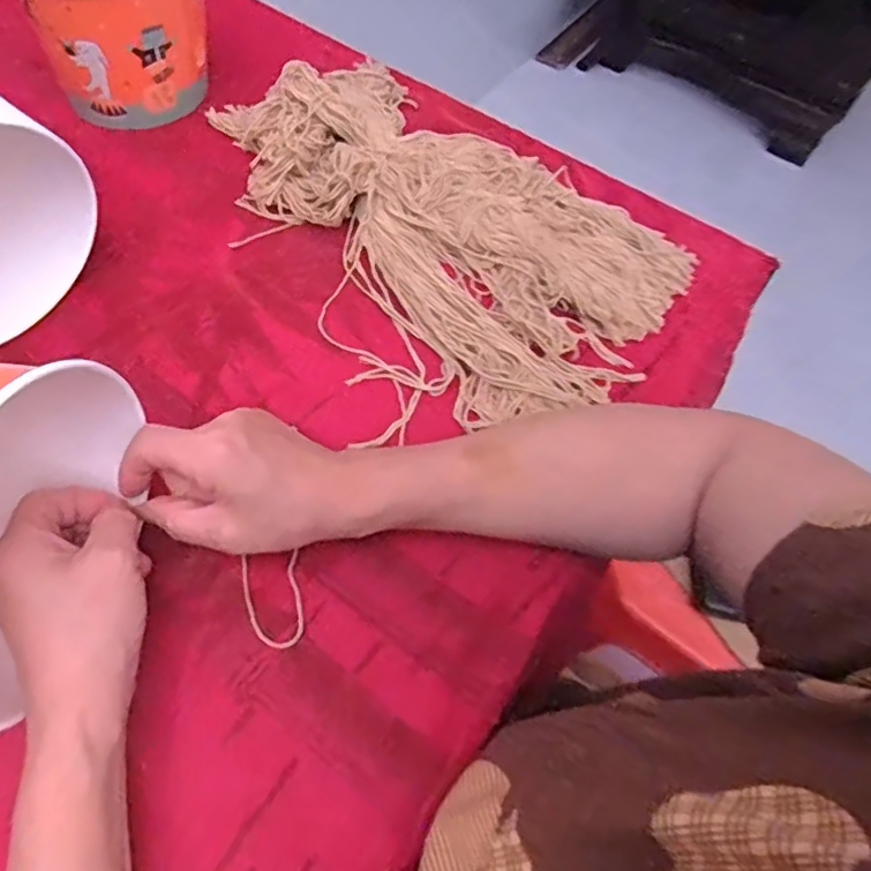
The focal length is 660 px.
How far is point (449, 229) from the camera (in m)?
0.494
